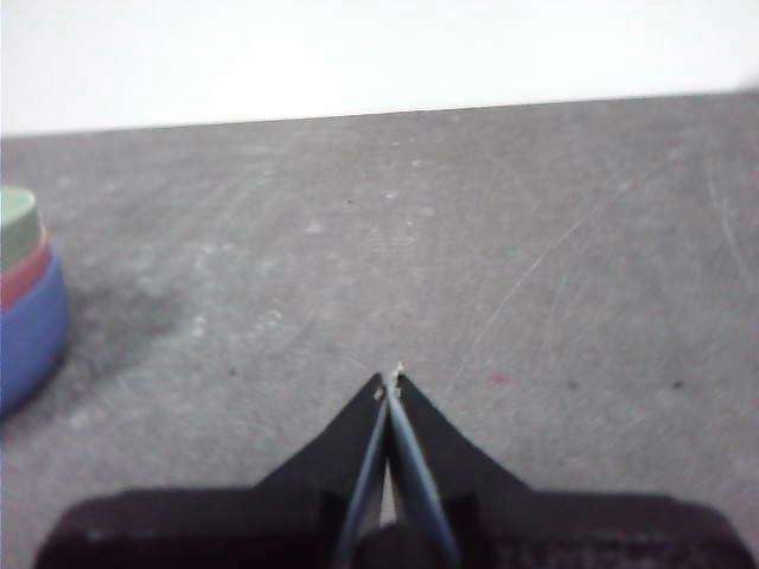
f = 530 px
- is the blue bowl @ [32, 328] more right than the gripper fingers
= No.
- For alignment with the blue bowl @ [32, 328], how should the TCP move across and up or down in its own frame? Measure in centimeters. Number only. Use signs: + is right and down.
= (-18.8, 5.3)
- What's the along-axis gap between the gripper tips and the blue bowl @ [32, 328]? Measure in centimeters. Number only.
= 14.1
